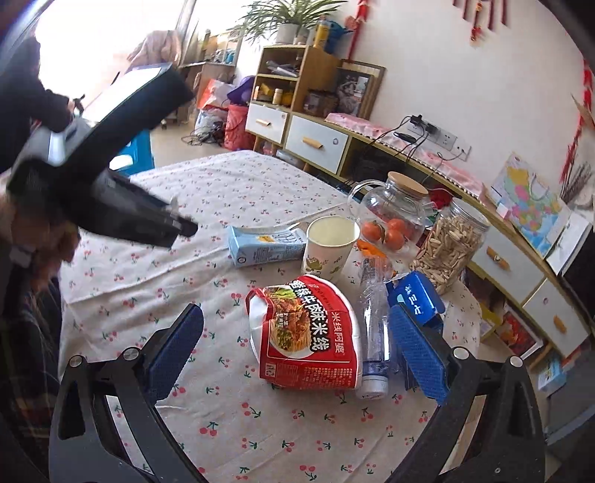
### Work out how far the paper cup at (329, 242) is from the camera's viewpoint.
Maybe 10.2 inches.

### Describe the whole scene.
A table with a cherry-patterned cloth stands in a bright room, holding packaging, drink containers and glass jars. Black gripper jaws with blue pads reach in from the bottom, and another dark device is held at the left. Behind the table are a long low cabinet with white drawers, a small shelf with a potted plant on top, and red hanging decorations on the wall.

### What is the distance between the camera and the squashed red noodle bowl at (309, 342)?
It's about 7.0 inches away.

### Do you think the spot at (260, 221) or the spot at (376, 297) is closer to the camera?
That would be the spot at (376, 297).

### Depth reading at the spot at (479, 197)?
Roughly 25.3 inches from the viewpoint.

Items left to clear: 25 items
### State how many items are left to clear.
25 items

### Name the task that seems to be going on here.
Picking up or clearing tabletop items

